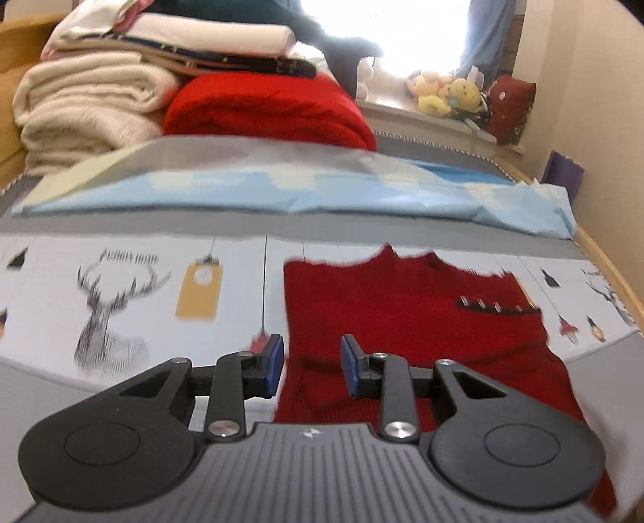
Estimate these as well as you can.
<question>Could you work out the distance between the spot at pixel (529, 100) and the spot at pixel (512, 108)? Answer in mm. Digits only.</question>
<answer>117</answer>
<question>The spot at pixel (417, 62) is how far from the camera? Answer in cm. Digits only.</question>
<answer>172.3</answer>
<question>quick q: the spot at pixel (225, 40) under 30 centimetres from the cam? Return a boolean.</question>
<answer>False</answer>
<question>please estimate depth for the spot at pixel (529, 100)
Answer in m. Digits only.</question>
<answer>1.041</answer>
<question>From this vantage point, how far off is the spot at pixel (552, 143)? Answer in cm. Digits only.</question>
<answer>114.8</answer>
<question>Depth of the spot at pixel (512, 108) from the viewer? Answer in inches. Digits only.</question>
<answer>44.3</answer>
